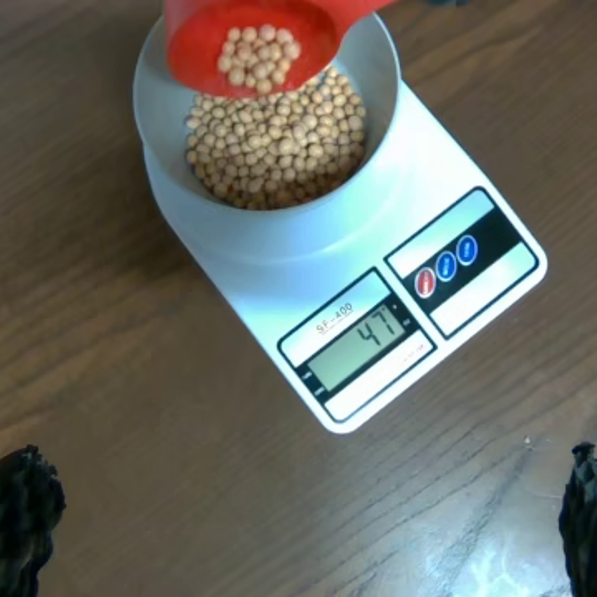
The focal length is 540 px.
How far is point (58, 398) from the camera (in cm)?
30.5
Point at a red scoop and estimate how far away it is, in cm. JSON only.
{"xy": [189, 58], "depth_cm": 20.3}
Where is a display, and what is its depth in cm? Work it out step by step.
Position in the image: (373, 334)
Edges: (318, 377), (396, 317)
Size in pixels = √((396 − 318)² + (377 − 317)²) = 98 px
True size ≈ 5.2 cm
Distance from the camera = focal length × true size / size in pixels = 540 × 5.2 / 98 = 28.7 cm
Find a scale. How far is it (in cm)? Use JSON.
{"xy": [364, 276], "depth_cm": 28.7}
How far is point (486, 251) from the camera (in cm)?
28.9
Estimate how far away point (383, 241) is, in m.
0.29
